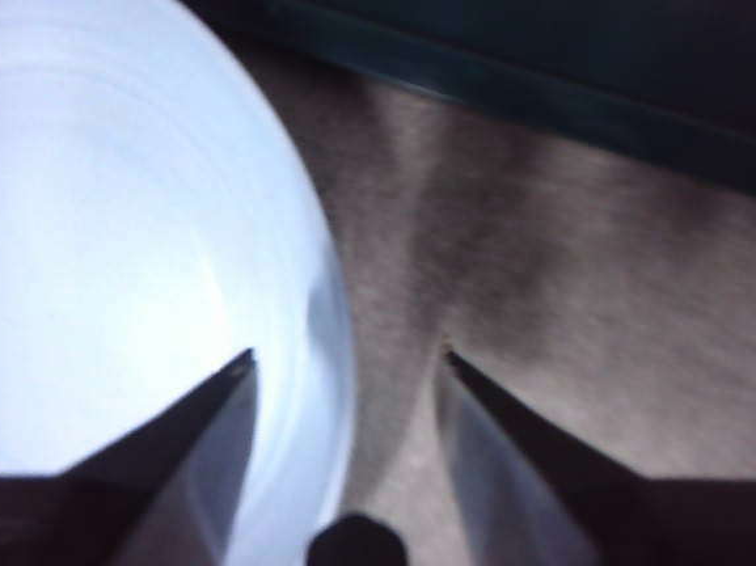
| the plate at (76, 199) in-plane gripper correction | Left by 8 cm; up by 3 cm |
| forward gripper travel left to the plate at (76, 199) | 5 cm |
